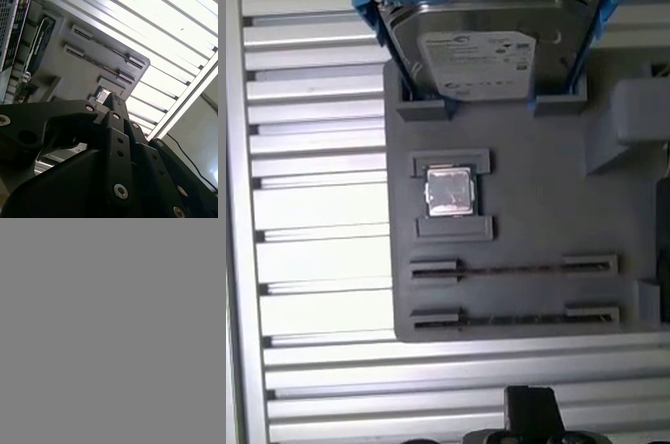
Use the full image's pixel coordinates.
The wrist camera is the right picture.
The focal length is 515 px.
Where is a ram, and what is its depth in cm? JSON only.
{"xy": [513, 270], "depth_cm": 36.6}
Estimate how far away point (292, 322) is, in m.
0.376
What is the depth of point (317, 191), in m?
0.375
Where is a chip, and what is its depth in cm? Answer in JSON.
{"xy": [452, 190], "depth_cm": 35.6}
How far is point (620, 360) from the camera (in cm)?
37.8
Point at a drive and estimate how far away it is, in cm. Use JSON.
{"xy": [481, 51], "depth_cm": 27.1}
